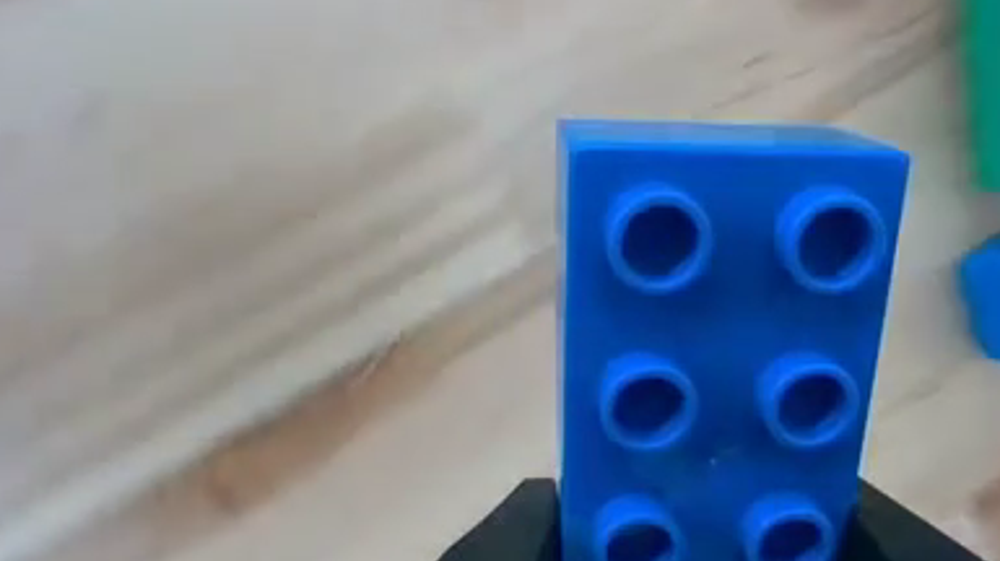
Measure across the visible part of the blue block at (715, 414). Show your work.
Physical size ~ 3.3 cm
Edges: (562, 414), (866, 414)
Size in pixels = 866 - 562 = 304 px
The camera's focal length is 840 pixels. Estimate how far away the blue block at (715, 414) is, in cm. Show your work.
Distance = focal length * physical size / size in pixels = 840 * 3.3 / 304 = 9.1 cm
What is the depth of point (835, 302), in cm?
8.7
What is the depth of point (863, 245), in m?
0.084
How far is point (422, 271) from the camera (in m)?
0.178
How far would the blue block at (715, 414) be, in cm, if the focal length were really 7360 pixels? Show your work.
Distance = focal length * physical size / size in pixels = 7360 * 3.3 / 304 = 79.9 cm
